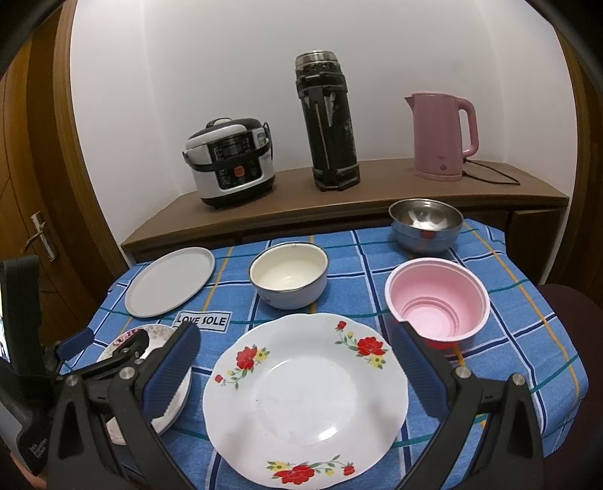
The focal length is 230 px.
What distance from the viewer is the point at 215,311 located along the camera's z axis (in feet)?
1.01

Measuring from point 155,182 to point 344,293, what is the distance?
0.75 m

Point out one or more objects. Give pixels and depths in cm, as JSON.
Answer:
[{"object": "red-flowered plate", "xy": [305, 400], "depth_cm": 18.2}]

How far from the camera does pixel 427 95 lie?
14.99 inches

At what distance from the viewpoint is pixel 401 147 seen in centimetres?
70.1

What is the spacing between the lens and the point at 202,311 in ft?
1.02

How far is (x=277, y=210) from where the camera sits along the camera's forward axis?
45.7 cm

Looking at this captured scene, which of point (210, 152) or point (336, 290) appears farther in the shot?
point (210, 152)

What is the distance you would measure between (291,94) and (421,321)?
0.76 meters

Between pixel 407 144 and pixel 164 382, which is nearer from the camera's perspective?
pixel 164 382

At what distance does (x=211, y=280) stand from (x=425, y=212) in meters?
0.39

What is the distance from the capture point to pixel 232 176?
0.49m

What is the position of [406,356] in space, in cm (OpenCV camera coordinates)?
(5.1, 4.5, 8.9)

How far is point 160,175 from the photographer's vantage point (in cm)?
70.5

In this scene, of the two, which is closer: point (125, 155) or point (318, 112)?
point (318, 112)

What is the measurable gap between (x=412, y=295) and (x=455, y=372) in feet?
0.66

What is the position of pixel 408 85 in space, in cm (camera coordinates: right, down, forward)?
(40.0, -60.4, 56.7)

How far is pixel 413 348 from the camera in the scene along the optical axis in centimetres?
8.4
